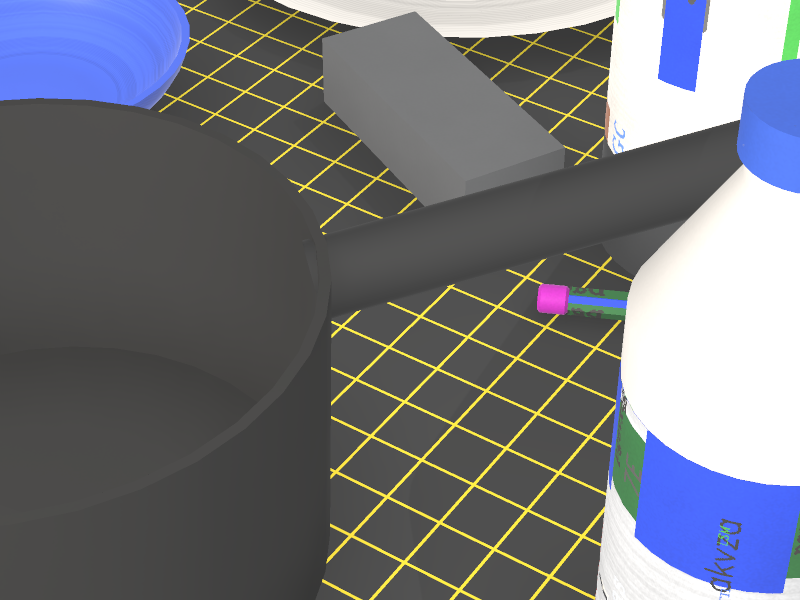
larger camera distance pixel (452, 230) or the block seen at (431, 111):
The block seen at (431, 111).
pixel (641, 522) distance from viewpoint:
41.6 centimeters.
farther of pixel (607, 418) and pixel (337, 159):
Pixel (337, 159).
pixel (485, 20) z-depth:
71.9 centimeters.
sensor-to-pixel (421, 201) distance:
64.8 centimeters.
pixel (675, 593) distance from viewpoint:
41.9 centimeters.
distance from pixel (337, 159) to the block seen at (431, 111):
4.5 centimeters.
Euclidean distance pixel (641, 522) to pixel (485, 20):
34.3 centimeters.
